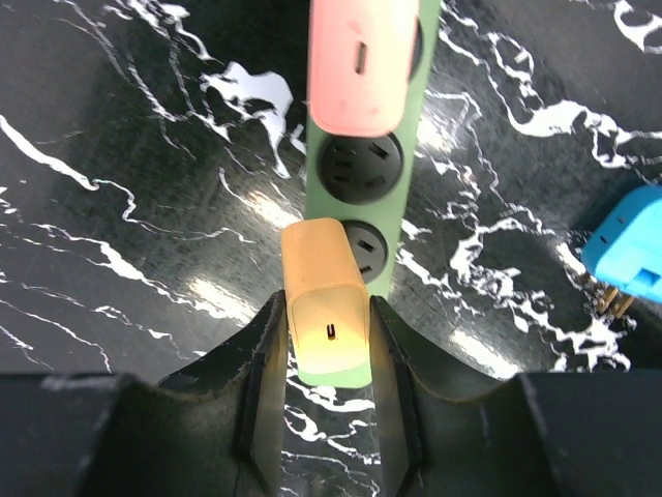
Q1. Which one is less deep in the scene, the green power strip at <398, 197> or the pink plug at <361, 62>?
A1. pink plug

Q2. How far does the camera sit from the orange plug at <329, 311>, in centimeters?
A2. 13.7

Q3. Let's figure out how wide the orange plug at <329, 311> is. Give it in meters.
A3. 0.028

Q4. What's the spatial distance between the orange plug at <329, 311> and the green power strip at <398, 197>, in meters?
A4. 0.068

